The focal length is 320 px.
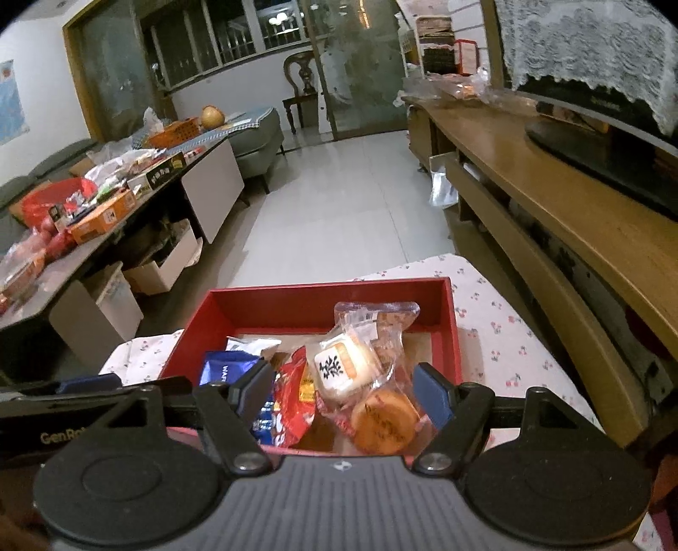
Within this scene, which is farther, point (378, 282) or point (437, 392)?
point (378, 282)

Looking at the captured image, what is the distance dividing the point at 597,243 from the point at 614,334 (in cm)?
10.1

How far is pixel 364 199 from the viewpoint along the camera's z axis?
133.6 centimetres

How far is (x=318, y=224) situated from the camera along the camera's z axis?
1241mm

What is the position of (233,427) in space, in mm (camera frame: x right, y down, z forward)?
(-26, 32, 68)

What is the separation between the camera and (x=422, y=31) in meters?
1.09

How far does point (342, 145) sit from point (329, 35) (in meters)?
1.02

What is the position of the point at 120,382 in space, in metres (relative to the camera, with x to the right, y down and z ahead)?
(-0.160, 0.063, 0.180)

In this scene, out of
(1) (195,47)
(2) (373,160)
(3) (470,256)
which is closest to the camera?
(3) (470,256)

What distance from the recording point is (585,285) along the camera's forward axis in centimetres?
30.2

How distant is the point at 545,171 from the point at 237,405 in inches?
19.12

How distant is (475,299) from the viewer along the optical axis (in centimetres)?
37.6

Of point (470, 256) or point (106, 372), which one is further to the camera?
point (470, 256)

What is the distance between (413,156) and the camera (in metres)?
1.70

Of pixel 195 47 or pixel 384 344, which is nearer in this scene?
pixel 384 344

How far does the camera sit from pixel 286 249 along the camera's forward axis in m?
1.13

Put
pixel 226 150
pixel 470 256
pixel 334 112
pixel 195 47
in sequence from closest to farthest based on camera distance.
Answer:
pixel 470 256 < pixel 226 150 < pixel 334 112 < pixel 195 47

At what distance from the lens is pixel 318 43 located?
1981mm

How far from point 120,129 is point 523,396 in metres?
3.41

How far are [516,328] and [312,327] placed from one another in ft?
0.80

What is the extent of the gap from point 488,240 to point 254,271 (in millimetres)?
750

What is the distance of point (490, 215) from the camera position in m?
0.49

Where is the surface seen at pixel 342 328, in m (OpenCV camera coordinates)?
(0.000, 0.032, 0.300)
